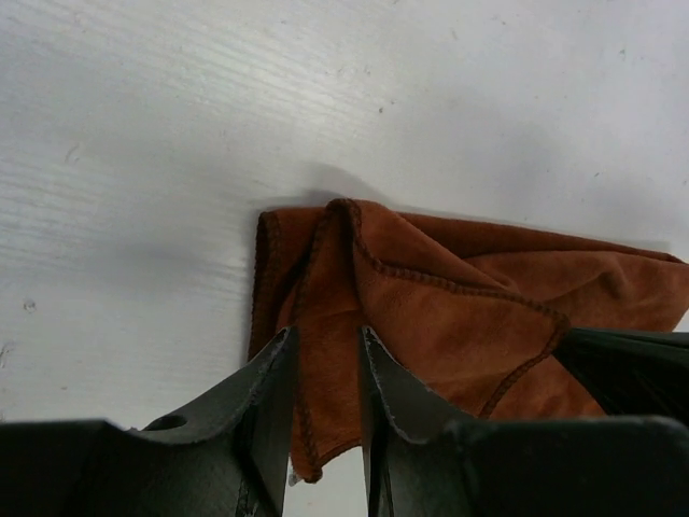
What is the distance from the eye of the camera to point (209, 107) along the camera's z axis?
162 mm

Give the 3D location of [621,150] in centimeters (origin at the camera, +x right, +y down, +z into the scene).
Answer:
(17.4, -7.2, 26.7)

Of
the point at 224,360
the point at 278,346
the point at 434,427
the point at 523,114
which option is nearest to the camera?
the point at 434,427

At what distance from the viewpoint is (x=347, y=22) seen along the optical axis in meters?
0.171

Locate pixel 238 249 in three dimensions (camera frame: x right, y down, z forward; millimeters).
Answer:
(-50, -6, 186)

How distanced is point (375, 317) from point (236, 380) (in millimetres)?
106

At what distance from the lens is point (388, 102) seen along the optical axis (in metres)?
0.191

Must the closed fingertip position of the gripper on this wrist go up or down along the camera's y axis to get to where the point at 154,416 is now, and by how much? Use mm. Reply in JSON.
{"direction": "down", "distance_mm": 49}

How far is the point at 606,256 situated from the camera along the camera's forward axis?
0.268 metres

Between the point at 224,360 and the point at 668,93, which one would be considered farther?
the point at 668,93

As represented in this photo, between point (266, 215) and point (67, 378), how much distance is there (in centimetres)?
10.9

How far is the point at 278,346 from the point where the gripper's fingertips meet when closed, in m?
0.031

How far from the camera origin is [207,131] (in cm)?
16.4

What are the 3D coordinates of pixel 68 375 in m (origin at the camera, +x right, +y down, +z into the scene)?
(-0.120, 0.048, 0.175)

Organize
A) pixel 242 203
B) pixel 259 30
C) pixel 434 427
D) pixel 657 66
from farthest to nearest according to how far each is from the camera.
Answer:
pixel 657 66 → pixel 242 203 → pixel 259 30 → pixel 434 427

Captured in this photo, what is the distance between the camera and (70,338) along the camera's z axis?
171mm

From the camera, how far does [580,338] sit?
0.194 m

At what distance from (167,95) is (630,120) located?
0.267 meters

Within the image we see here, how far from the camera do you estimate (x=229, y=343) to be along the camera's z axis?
7.91 inches

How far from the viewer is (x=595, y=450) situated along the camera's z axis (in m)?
0.032

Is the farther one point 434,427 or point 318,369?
point 318,369

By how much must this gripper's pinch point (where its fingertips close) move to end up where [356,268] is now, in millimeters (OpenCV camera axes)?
(11, -21, 38)

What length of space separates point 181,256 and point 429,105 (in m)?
0.133

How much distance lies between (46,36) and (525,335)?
0.742ft

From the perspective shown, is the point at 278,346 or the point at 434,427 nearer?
the point at 434,427

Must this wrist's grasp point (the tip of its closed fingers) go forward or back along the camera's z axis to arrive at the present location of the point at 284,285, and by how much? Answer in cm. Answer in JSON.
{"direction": "forward", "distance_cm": 4.0}
